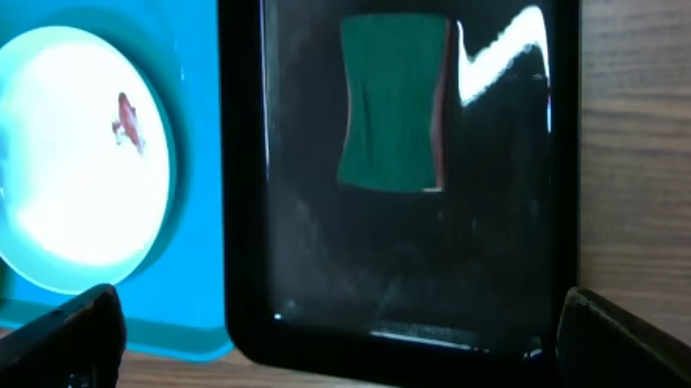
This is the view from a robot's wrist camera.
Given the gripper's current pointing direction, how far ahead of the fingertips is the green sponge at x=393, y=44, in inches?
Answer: 7.3 inches
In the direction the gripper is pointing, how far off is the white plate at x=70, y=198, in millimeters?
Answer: 244 millimeters
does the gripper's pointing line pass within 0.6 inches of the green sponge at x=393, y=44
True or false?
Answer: false
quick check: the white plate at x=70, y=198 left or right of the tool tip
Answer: left
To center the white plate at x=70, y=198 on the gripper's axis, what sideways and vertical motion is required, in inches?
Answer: left: 7.8 inches and down: 5.1 inches
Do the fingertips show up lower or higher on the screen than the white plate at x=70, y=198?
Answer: lower
